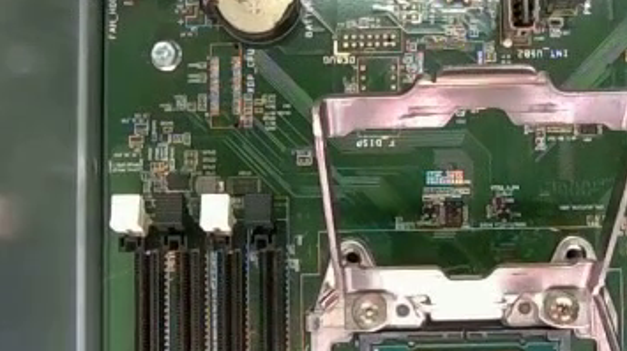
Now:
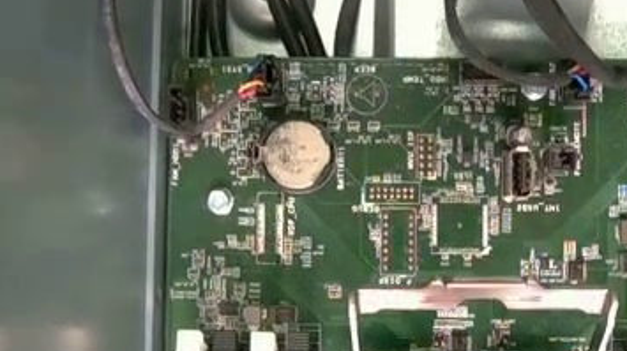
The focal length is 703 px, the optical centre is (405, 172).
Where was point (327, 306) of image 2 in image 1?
[296, 175]
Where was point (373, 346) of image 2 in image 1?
[351, 221]
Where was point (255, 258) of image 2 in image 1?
[208, 121]
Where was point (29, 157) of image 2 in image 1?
out of view
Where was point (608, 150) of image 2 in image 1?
out of view
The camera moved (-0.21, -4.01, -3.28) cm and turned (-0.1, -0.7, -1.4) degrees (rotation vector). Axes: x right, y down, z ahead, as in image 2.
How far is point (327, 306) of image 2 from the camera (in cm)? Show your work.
Same point in image 1: (296, 175)
Lens distortion: small
With the camera's turn undone = (296, 175) rotated by (0.1, 0.7, 1.4) degrees = (305, 171)
Shift in y = 171 − 306 = -135 px
Pixels from centre = 171 − 172 = -1 px
Depth = (focal length × move down − pixels from centre × move ahead) ÷ shift = (703 × (-4.01) − (-1) × (-3.28)) ÷ (-135) = (-2819.03 − 3.28) ÷ (-135) = -2822.31 ÷ (-135) = 20.9 cm
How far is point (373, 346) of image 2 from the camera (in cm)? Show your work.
Same point in image 1: (351, 221)
Lens distortion: small
With the camera's turn undone = (351, 221) rotated by (0.1, 0.7, 1.4) degrees = (358, 218)
Shift in y = 218 − 346 = -128 px
Pixels from centre = 218 − 172 = 46 px
Depth = (focal length × move down − pixels from centre × move ahead) ÷ shift = (703 × (-4.01) − 46 × (-3.28)) ÷ (-128) = (-2819.03 − (-150.88)) ÷ (-128) = -2668.15 ÷ (-128) = 20.8 cm
